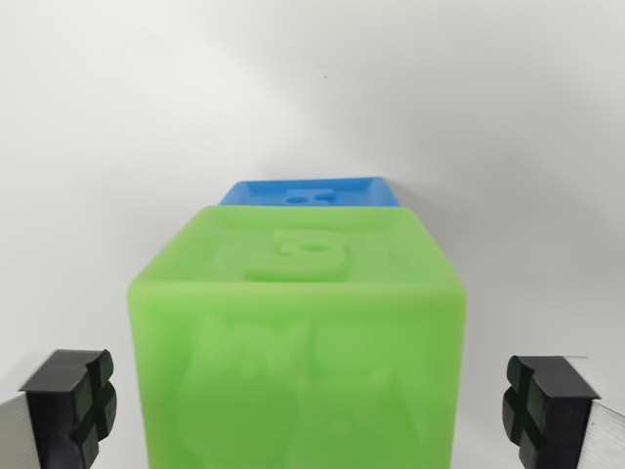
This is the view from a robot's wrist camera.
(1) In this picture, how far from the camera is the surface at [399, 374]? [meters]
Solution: Its depth is about 0.08 m.
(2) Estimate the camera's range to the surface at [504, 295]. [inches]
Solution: The depth is 8 in.
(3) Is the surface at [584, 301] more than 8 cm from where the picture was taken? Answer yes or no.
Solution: Yes.
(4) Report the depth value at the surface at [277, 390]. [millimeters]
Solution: The camera is 85 mm from the surface at [277, 390].
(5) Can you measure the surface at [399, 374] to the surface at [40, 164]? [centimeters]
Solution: It's about 16 cm.
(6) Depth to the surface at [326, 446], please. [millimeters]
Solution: 88 mm or so.
